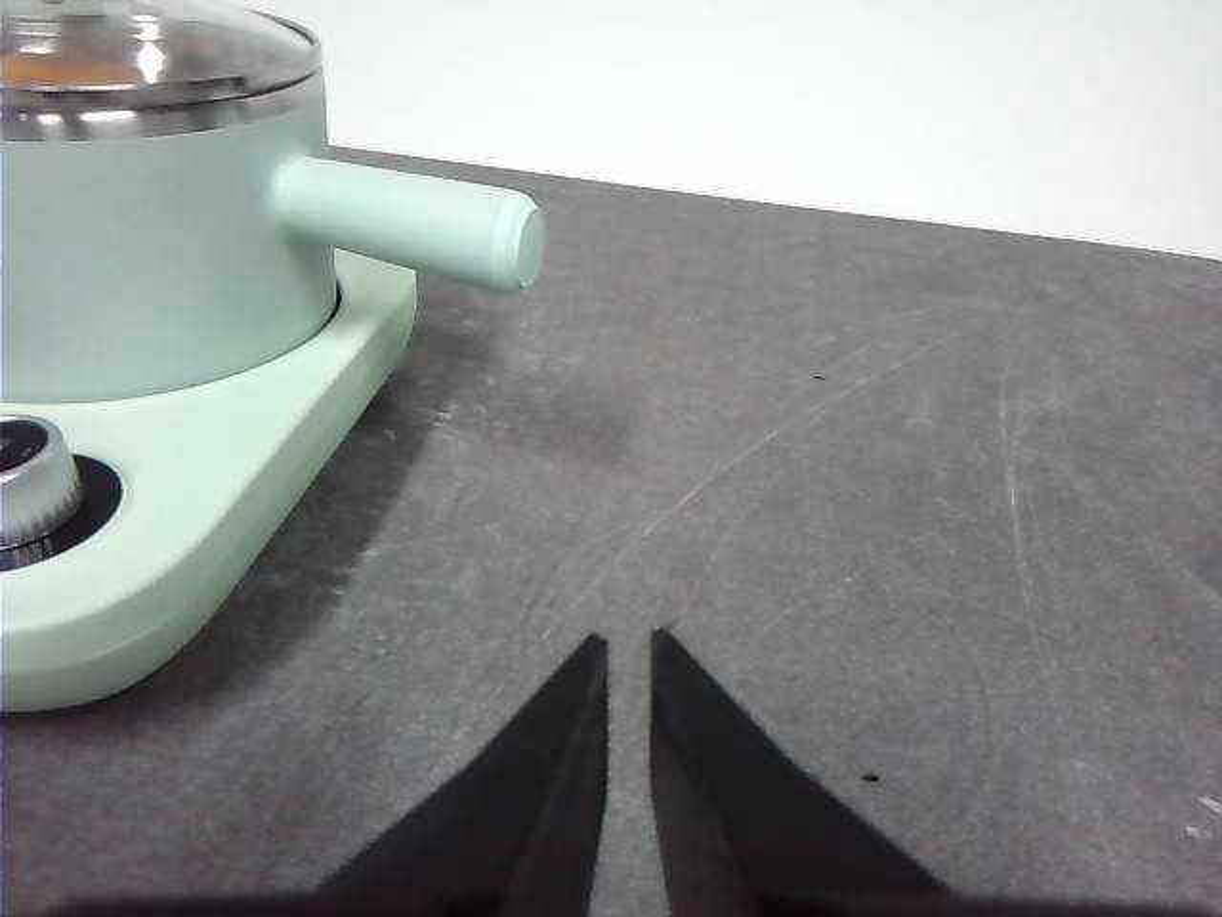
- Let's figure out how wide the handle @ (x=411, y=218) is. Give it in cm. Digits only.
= 2.9
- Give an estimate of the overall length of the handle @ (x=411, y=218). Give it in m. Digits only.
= 0.088
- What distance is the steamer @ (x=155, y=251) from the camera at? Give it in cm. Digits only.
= 25.4
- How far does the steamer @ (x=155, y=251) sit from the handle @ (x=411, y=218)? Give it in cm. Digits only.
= 7.4
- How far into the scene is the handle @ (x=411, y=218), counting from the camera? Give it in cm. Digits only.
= 26.8
